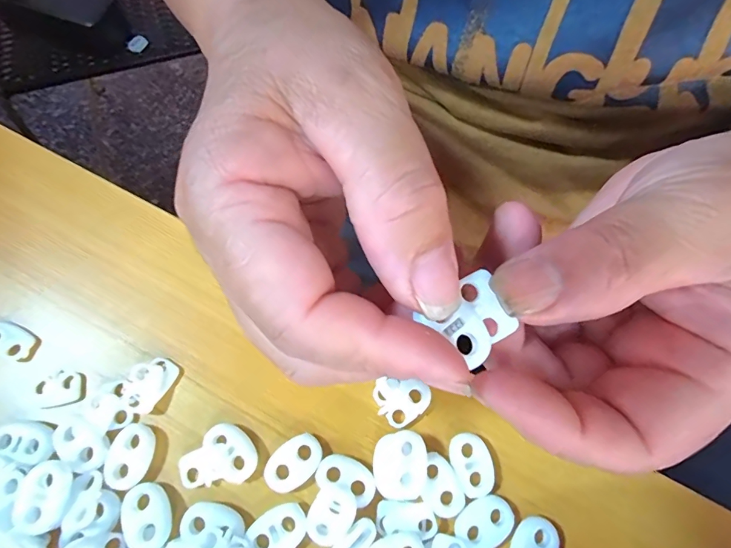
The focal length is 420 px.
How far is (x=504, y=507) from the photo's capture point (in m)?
0.153

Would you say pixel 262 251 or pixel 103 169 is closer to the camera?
pixel 262 251

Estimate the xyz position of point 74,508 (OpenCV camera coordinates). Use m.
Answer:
(-0.100, 0.080, 0.146)

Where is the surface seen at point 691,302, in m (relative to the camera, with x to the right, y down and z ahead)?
(0.084, 0.007, 0.109)

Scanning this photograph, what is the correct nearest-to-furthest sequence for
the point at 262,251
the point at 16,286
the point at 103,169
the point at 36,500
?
the point at 262,251
the point at 36,500
the point at 16,286
the point at 103,169

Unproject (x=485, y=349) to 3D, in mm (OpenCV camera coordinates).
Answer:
(30, 19, 107)

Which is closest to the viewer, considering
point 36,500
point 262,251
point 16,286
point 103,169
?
point 262,251

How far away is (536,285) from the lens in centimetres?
10.6

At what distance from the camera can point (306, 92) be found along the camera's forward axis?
0.100 metres

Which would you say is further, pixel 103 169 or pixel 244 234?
pixel 103 169

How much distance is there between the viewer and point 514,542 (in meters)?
0.151

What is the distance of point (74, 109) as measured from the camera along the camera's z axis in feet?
2.752

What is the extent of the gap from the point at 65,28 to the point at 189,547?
56.5cm

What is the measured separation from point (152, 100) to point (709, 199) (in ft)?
3.145

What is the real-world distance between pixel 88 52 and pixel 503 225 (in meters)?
0.561

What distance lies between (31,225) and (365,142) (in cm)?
18.1

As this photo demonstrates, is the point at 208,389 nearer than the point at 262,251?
No

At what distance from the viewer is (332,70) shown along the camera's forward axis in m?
0.101

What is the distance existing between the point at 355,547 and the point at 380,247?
4.27 inches

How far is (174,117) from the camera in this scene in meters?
0.839

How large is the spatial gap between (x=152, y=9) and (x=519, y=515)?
25.13 inches

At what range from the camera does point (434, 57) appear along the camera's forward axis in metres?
0.172

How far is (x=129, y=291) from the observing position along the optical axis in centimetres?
18.4
